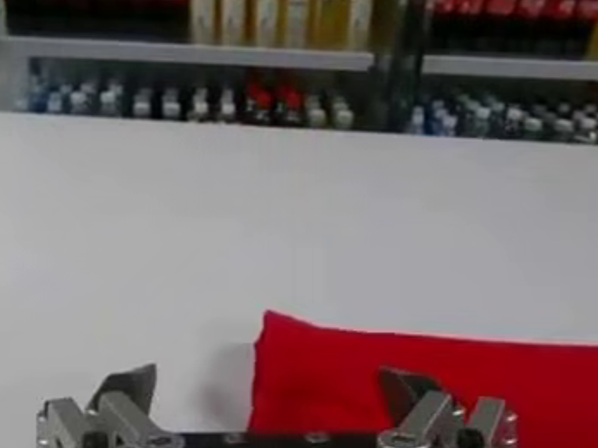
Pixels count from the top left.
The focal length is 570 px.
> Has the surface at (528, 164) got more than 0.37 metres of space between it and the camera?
Yes
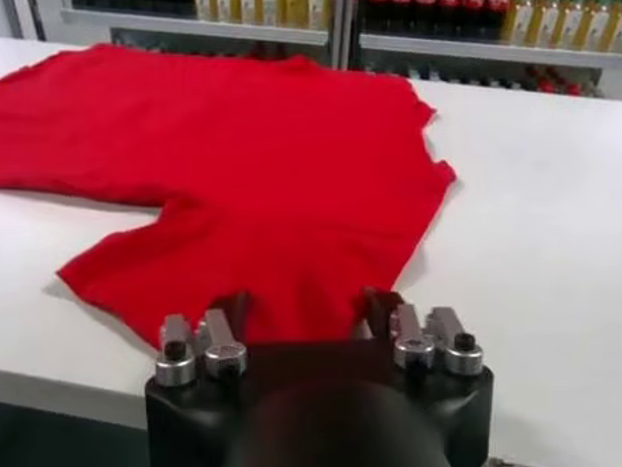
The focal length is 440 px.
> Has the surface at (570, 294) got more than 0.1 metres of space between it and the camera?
Yes
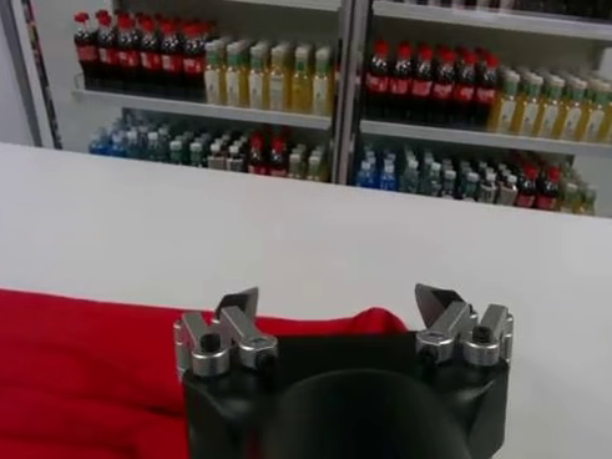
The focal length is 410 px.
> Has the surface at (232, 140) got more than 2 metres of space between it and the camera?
No
